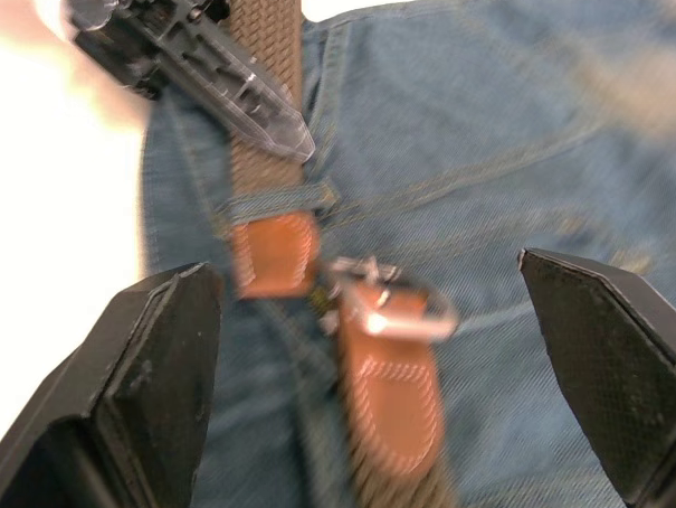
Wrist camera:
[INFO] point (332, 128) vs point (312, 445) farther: Point (332, 128)
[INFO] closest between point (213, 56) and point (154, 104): Point (213, 56)
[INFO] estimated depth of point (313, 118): 21.7 centimetres
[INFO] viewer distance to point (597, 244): 21.7 centimetres
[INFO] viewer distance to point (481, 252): 20.0 centimetres
